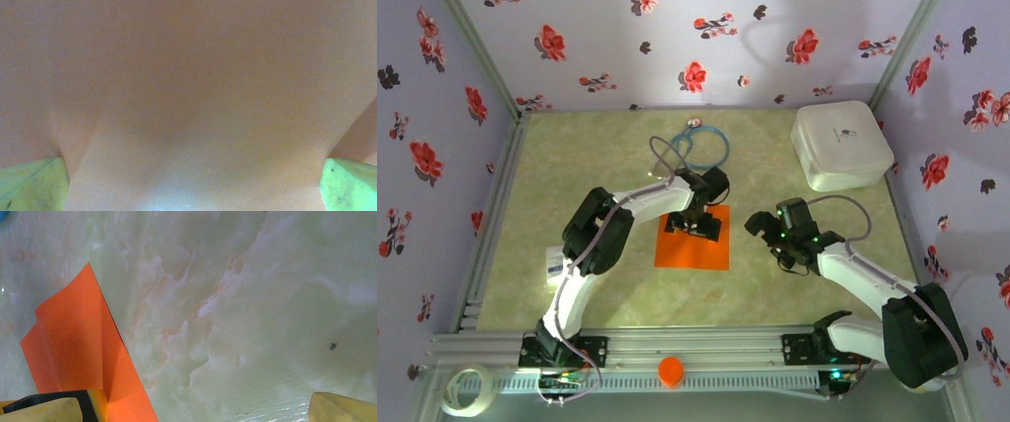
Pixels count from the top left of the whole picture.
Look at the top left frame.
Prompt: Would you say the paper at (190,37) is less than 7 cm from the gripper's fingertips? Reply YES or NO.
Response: YES.

